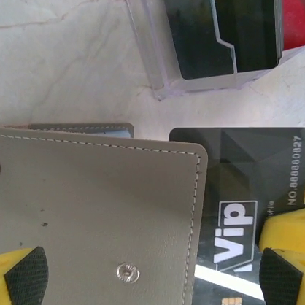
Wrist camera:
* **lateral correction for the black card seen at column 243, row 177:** Right
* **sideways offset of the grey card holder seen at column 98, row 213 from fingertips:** Left by 2.0 cm
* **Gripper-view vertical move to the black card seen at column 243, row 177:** Up
